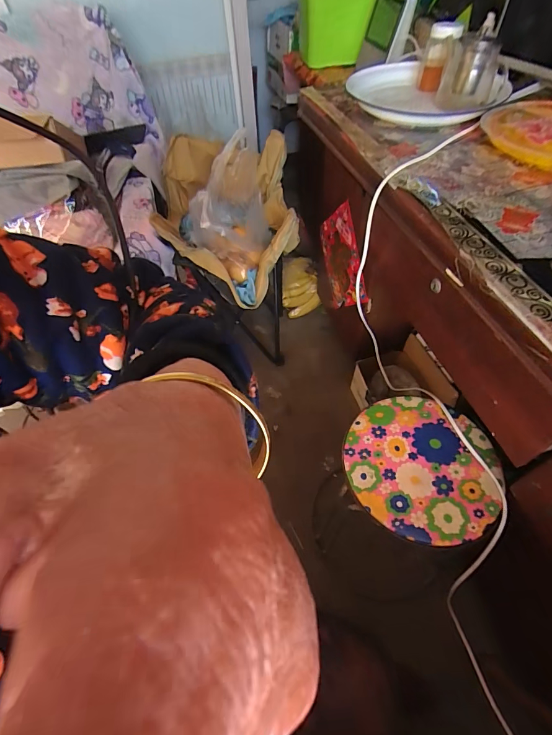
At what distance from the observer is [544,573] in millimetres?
554

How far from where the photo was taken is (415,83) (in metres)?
0.90

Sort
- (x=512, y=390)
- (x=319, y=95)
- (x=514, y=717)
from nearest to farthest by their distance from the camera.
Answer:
(x=512, y=390), (x=514, y=717), (x=319, y=95)

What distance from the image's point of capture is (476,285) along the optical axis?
48.6 cm

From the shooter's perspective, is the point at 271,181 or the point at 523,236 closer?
the point at 523,236

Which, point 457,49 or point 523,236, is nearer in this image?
point 523,236

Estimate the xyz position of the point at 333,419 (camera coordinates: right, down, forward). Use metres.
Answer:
(0.186, 0.168, 1.157)

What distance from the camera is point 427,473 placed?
2.057 ft

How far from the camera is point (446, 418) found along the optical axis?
69.2cm

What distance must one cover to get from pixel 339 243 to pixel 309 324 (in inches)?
17.23

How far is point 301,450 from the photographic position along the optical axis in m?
1.14

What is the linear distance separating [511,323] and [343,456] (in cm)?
34.0

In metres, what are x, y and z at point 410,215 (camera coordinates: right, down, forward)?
(0.220, -0.249, 0.591)

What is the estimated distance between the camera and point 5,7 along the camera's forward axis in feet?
3.15

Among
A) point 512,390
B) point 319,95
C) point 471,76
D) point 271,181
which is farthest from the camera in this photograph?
point 271,181

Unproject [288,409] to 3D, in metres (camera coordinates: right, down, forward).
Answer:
(0.041, 0.143, 1.226)

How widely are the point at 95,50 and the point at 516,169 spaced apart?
1.09 m

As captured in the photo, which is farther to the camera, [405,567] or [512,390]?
[405,567]

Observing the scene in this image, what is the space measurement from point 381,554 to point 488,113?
99.8 cm

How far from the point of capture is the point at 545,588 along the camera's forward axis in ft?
1.82

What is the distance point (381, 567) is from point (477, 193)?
83.1 cm

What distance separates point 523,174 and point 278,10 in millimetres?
1652

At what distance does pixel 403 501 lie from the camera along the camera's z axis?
0.60m
